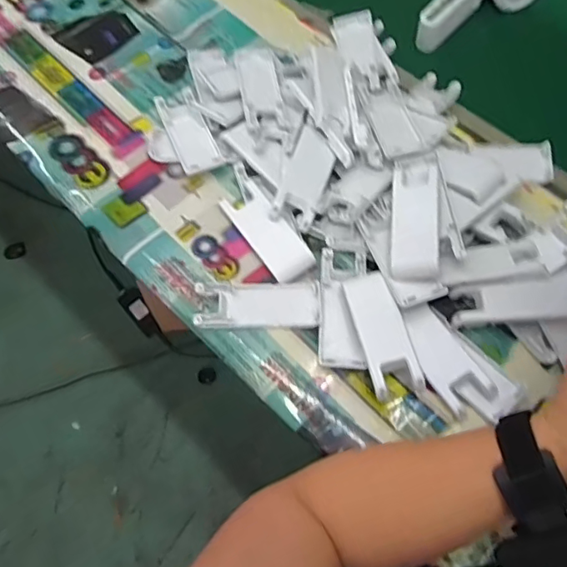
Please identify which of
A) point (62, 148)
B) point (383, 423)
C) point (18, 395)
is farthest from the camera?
point (18, 395)

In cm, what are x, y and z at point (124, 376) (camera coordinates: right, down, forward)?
(-34.8, 20.3, 119.5)

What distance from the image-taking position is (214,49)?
59.3cm

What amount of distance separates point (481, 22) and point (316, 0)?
220 mm

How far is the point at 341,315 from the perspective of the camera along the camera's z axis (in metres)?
0.464

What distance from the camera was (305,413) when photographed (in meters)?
0.435

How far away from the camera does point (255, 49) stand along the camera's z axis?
1.808ft

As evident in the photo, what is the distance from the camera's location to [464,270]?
45.2cm

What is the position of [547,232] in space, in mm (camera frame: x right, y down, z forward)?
(229, -44, 473)

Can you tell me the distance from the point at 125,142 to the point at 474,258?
0.352 meters

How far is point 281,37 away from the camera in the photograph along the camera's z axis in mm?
610

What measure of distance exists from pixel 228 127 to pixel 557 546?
1.404 ft

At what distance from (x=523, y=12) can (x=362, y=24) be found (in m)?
0.201

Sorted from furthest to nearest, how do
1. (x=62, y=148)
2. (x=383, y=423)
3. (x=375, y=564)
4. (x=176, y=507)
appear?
1. (x=176, y=507)
2. (x=62, y=148)
3. (x=383, y=423)
4. (x=375, y=564)

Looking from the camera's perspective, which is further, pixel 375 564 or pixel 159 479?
pixel 159 479

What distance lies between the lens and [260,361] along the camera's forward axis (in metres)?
0.447

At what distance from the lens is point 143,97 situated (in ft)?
1.888

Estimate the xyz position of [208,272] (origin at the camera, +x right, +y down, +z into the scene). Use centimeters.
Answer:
(-6.7, -1.0, 48.3)

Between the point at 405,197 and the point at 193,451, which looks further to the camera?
the point at 193,451

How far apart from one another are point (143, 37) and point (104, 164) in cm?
17.8

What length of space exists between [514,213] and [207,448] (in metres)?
0.826

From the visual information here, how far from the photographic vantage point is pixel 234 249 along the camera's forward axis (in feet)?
1.613

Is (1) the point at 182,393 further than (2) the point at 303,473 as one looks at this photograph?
Yes
